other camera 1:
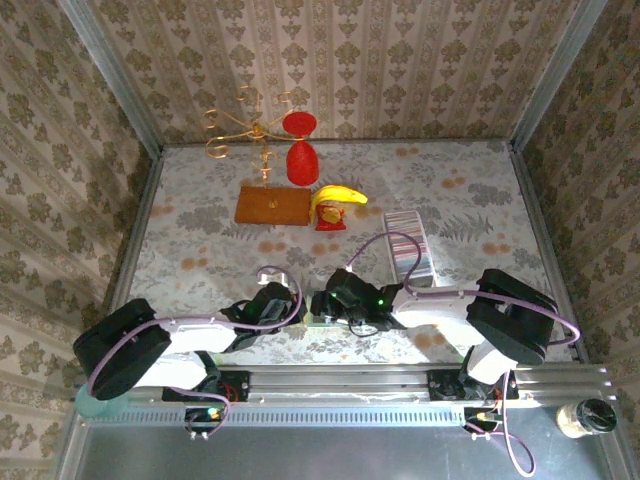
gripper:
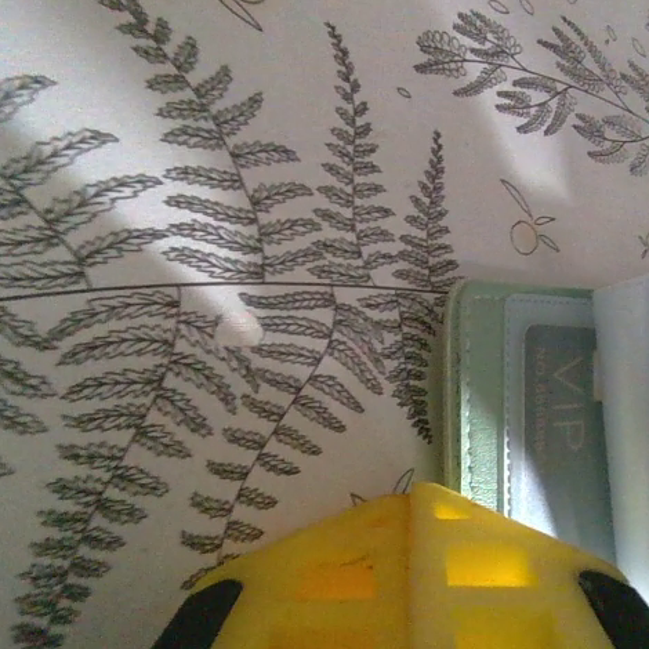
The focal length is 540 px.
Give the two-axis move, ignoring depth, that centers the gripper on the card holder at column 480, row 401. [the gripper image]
right: 1.3 cm, then up: 1.5 cm
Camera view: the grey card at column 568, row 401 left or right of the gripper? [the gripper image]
right
